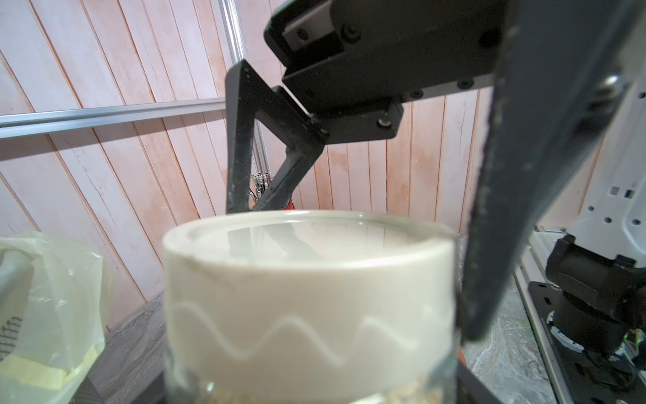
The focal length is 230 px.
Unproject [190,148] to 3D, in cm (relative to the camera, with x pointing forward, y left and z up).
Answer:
(60.9, 34.1, 14.6)

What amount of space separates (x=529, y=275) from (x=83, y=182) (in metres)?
0.868

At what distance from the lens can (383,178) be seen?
2.210 feet

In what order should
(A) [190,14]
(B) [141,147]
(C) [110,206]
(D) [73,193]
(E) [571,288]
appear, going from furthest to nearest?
(A) [190,14], (B) [141,147], (C) [110,206], (D) [73,193], (E) [571,288]

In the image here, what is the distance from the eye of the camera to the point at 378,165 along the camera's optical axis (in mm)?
665

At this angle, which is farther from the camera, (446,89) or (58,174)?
(58,174)

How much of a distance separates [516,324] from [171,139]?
782mm

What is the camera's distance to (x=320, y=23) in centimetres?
8.6

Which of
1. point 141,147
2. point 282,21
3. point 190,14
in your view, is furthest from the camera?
point 190,14

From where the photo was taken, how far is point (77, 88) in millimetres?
419

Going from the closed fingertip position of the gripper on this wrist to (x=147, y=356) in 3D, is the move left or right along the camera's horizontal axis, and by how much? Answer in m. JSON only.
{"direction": "left", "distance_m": 0.289}

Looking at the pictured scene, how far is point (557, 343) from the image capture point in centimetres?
31.4

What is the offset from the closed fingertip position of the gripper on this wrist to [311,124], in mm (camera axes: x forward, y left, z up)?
(33, 3, 94)

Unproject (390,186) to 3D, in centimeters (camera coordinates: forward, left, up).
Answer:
(67.2, -21.9, 5.5)

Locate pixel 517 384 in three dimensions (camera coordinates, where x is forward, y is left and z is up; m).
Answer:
(0.283, -0.253, -0.209)

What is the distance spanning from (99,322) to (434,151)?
2.183 feet

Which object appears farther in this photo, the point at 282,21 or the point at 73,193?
the point at 73,193

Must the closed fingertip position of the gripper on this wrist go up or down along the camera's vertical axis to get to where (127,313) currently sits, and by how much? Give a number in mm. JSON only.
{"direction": "down", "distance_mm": 166}

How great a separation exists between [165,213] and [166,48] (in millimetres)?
375

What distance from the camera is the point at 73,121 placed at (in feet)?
1.305

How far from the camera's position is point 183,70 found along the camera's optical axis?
0.583 meters

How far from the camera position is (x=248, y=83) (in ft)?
0.320

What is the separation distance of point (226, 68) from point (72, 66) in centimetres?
35.7

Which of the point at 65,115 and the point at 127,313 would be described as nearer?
the point at 65,115

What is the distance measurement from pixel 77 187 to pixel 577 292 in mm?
798

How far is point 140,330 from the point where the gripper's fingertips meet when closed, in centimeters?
51.0

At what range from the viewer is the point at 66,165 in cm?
41.0
